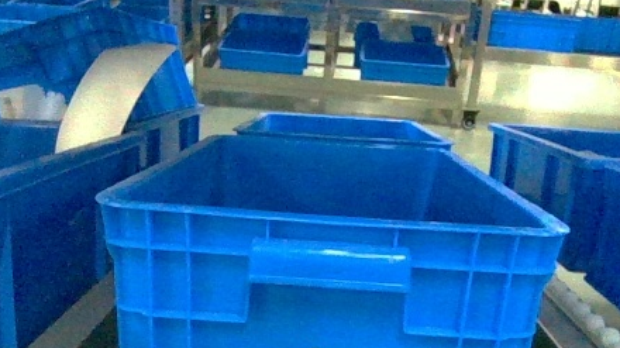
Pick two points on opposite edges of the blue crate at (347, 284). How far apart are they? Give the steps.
True span ≈ 28.7 cm
Edges: (116, 270), (540, 296)
Span in the image = √((540 - 116)² + (296 - 270)²) = 425 px
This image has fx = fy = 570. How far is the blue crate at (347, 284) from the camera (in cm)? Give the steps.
Distance = focal length × true span / span in the image = 570 × 28.7 / 425 = 38.5 cm
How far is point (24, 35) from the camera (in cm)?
80.6
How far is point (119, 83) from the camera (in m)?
0.732
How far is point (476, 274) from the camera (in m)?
0.376
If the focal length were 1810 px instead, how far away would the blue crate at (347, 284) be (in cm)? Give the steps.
Distance = focal length × true span / span in the image = 1810 × 28.7 / 425 = 122.2 cm
